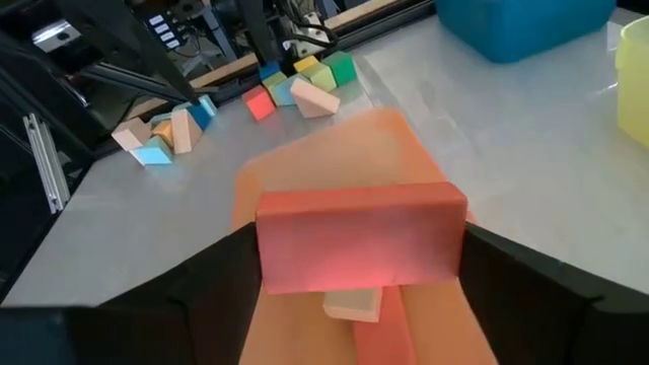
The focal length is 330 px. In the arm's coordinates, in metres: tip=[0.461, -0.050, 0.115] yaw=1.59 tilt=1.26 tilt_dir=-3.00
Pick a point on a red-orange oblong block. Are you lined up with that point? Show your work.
Red-orange oblong block: pixel (354, 235)
Spot straight below the gripper: (356, 240)
Error right in the picture ≈ 0.002 m
Error up in the picture ≈ -0.009 m
Picture right, in the arm's axes = (cos(yaw), sin(yaw)) = (cos(1.59), sin(1.59)) = (-0.019, 1.000)
Picture up, in the arm's axes = (-sin(yaw), cos(yaw)) = (-1.000, -0.019)
Move = error right · picture right + error up · picture up = 0.002 · (-0.019, 1.000) + (-0.009) · (-1.000, -0.019) = (0.009, 0.002) m
Target = tip + move = (0.461, -0.050) + (0.009, 0.002) = (0.470, -0.048) m
Length of the move = √(0.009² + 0.002²) = 0.009 m
Lined up (within 0.02 m)? 0.009 < 0.02, so yes
